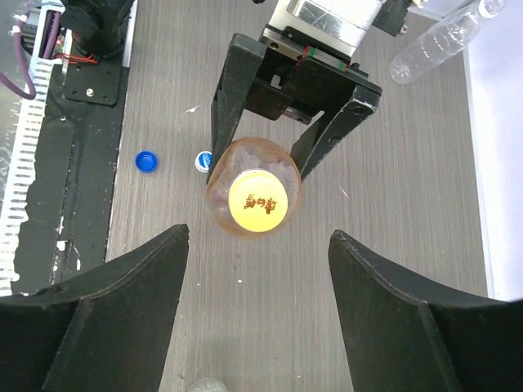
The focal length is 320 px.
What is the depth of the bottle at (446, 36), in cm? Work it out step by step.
Actual span ≈ 6.0 cm
Edge pixels: (437, 23), (457, 52)
Span in pixels = √((457 − 437)² + (52 − 23)²) = 35 px
Depth = focal length × actual span / span in pixels = 320 × 6.0 / 35 = 54.9 cm
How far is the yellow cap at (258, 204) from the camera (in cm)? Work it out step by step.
Actual span ≈ 3.1 cm
Edge pixels: (258, 170), (258, 232)
Span in pixels = 232 − 170 = 62 px
Depth = focal length × actual span / span in pixels = 320 × 3.1 / 62 = 16.0 cm
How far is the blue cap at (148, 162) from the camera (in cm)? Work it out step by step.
Actual span ≈ 3.1 cm
Edge pixels: (135, 162), (157, 162)
Span in pixels = 157 − 135 = 22 px
Depth = focal length × actual span / span in pixels = 320 × 3.1 / 22 = 45.1 cm
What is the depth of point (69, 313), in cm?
5.9
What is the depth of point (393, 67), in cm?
64.3
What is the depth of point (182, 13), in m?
0.532
